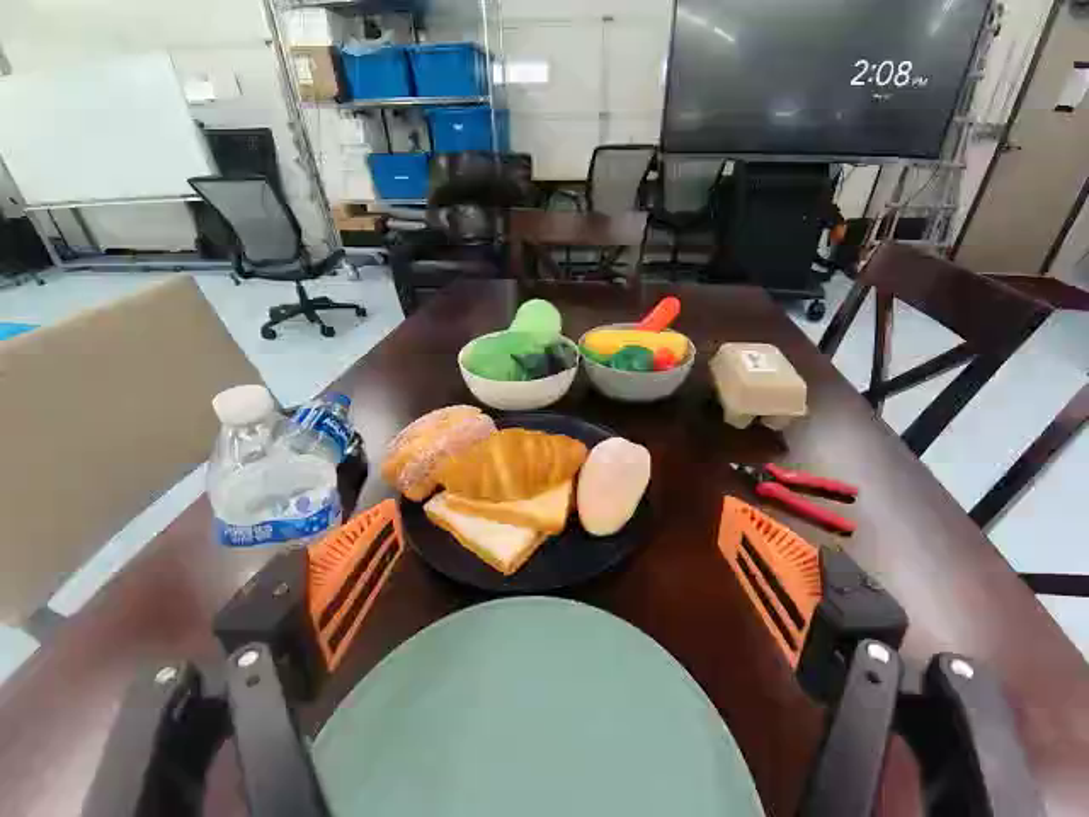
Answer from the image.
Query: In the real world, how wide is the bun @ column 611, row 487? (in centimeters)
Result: 6.2cm
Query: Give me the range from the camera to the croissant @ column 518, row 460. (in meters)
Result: 0.354m
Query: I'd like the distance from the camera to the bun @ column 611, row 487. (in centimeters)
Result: 36.8cm
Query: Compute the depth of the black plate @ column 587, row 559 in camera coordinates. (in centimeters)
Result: 35.5cm
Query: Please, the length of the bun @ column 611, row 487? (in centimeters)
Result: 9.8cm
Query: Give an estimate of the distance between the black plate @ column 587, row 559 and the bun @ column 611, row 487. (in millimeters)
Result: 66mm
